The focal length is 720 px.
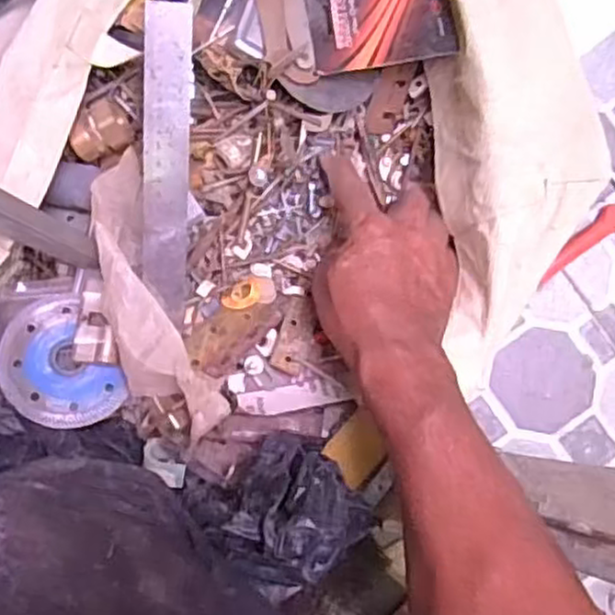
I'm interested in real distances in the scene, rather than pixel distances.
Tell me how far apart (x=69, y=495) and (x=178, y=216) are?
19.1 cm

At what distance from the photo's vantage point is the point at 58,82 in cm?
49.0

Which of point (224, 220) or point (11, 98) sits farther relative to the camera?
point (224, 220)

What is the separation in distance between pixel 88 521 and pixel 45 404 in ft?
0.492

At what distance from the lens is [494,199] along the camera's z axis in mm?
470

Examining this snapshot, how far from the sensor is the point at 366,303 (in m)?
0.448

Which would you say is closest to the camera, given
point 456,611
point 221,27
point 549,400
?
point 456,611

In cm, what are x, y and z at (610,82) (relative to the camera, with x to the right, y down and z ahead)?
(24.2, -18.0, 57.6)

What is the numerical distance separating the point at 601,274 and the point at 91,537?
42.2 cm

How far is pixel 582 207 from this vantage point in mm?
529

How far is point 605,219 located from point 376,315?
24.2 centimetres

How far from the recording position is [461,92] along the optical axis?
1.579ft

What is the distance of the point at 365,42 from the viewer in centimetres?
49.6

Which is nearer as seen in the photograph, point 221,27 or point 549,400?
point 221,27

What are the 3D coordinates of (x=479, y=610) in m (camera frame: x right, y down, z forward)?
(0.082, 0.145, 0.356)

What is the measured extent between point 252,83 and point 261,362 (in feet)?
0.657

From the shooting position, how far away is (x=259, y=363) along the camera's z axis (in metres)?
0.525

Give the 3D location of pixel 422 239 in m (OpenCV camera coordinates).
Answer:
(0.076, -0.045, 0.480)

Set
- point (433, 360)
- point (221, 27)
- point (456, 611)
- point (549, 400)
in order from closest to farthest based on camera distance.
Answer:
point (456, 611) → point (433, 360) → point (221, 27) → point (549, 400)

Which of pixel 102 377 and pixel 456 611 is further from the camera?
pixel 102 377

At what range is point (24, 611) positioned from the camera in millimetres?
332

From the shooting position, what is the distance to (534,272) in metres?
0.533

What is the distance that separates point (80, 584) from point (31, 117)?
303 mm
